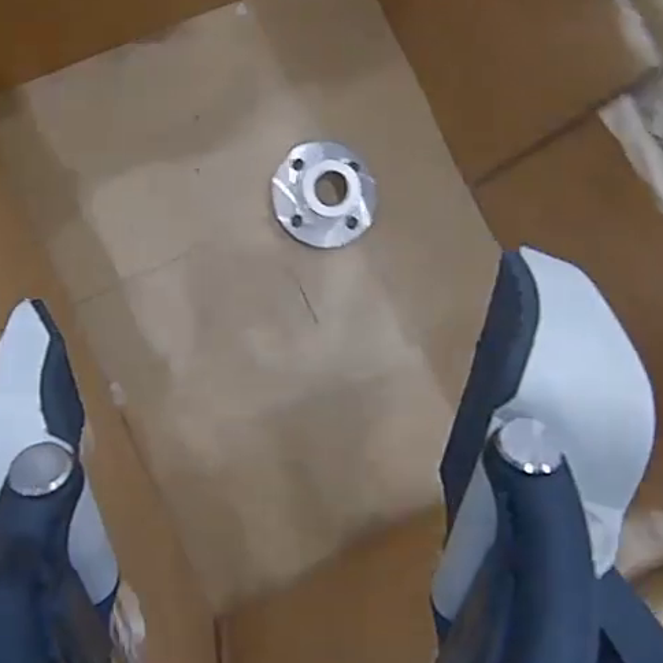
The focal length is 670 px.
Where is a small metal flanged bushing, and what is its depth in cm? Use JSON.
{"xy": [325, 189], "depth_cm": 35.2}
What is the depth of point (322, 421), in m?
0.337
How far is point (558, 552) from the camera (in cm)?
7.2
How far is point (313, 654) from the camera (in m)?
0.256
